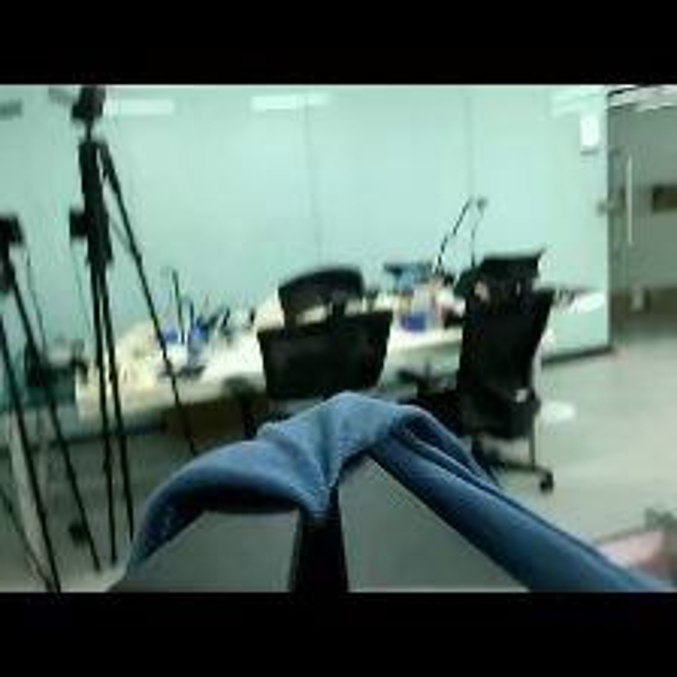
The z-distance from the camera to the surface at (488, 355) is 9 ft.
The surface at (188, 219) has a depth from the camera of 13 ft.
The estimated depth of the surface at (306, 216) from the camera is 14 ft.
